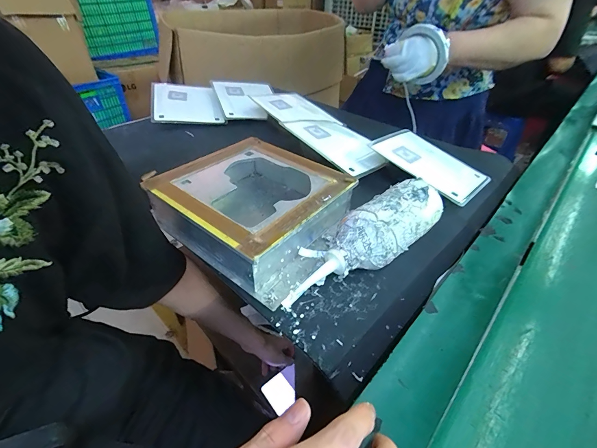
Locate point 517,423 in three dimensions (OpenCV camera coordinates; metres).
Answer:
(0.167, 0.151, 0.227)

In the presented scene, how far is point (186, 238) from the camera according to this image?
38.2cm

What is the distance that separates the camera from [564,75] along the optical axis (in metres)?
1.267

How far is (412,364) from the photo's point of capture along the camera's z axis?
25.5 cm

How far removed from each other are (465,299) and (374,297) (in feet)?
0.293

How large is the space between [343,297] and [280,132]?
404 millimetres

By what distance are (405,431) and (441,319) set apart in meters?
0.109

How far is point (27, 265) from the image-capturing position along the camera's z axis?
0.227m

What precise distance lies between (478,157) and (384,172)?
18.7 centimetres

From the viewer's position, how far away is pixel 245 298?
0.331 metres

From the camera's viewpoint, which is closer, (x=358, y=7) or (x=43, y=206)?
(x=43, y=206)

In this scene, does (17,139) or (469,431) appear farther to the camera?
(469,431)

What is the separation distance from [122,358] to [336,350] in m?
0.262

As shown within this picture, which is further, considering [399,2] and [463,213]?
[399,2]

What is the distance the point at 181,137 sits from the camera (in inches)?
25.26

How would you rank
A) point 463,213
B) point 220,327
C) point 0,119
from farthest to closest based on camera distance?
point 220,327 → point 463,213 → point 0,119

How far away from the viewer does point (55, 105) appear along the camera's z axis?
0.660ft

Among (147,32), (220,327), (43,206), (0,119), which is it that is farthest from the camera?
(147,32)

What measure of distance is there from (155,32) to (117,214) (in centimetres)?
236.6

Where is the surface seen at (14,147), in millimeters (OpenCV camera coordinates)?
(-180, -48, 189)

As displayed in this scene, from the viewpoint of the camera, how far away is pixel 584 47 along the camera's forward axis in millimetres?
1348

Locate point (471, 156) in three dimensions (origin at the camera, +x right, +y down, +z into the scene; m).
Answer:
(0.313, -0.123, 0.543)

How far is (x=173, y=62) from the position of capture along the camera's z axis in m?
0.865
